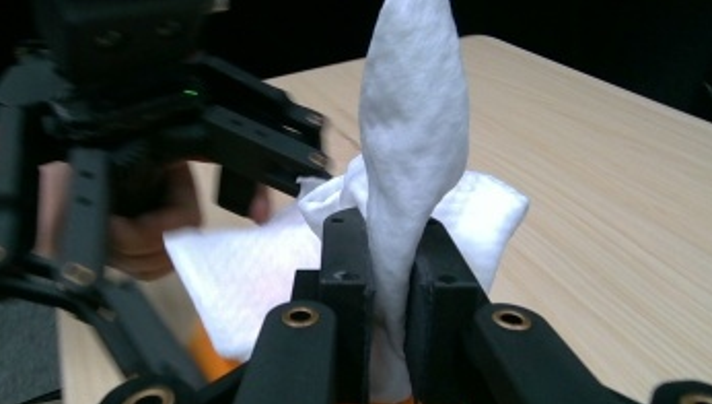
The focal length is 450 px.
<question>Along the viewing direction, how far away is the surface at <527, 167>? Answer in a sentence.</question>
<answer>Looking through the camera, the surface at <527, 167> is about 402 mm away.</answer>
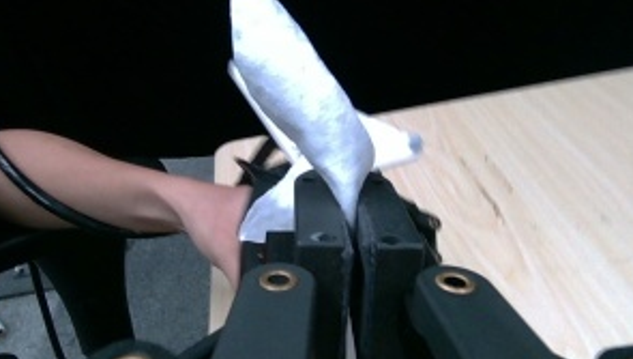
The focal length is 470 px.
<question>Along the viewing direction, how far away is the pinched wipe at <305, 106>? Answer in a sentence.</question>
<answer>Looking through the camera, the pinched wipe at <305, 106> is about 94 mm away.</answer>
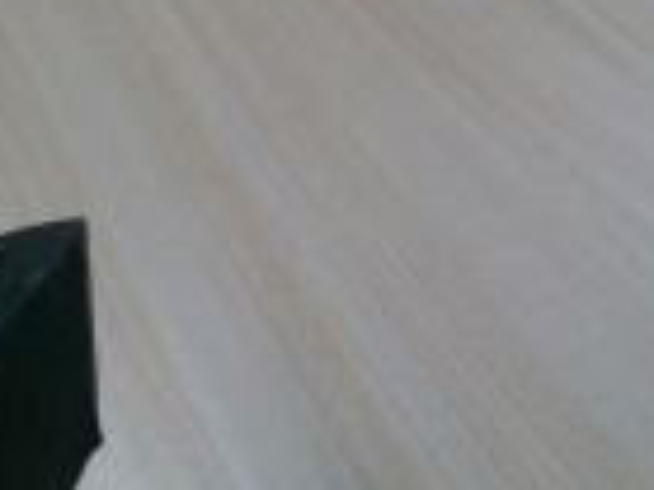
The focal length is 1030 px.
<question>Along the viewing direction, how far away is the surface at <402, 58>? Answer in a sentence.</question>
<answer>Looking through the camera, the surface at <402, 58> is about 240 mm away.</answer>
